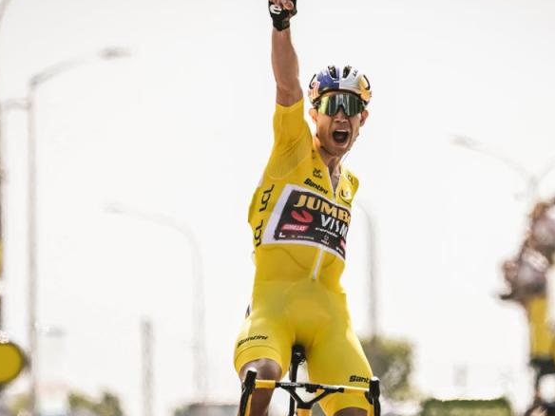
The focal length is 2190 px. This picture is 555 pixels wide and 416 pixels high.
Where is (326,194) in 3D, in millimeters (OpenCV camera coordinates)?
(262, -74, 11741)

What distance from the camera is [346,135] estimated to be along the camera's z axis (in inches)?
463

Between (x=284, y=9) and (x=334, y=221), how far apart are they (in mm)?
1226

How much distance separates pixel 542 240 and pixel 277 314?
4212 cm

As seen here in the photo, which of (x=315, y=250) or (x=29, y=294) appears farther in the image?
(x=29, y=294)

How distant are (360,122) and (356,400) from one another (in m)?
1.51

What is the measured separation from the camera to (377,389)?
36.8 feet

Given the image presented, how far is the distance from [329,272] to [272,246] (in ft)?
1.18

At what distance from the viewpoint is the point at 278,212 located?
11.7 m

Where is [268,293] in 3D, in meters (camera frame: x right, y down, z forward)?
(-0.05, 0.45, 11.63)

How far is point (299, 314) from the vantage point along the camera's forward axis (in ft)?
37.9

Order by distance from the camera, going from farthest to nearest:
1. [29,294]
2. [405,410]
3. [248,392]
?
[405,410] → [29,294] → [248,392]

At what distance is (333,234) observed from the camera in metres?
11.8

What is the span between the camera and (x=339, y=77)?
11.7m

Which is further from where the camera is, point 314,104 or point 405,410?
point 405,410

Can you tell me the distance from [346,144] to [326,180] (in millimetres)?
232

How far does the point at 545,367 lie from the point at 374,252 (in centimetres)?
1009

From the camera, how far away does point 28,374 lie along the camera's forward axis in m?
45.4

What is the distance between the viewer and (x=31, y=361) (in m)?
48.1

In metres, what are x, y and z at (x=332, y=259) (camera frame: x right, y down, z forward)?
(0.29, 0.28, 11.78)

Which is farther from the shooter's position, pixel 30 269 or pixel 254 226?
pixel 30 269

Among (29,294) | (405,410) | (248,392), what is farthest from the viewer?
(405,410)

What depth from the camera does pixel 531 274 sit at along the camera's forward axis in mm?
62031
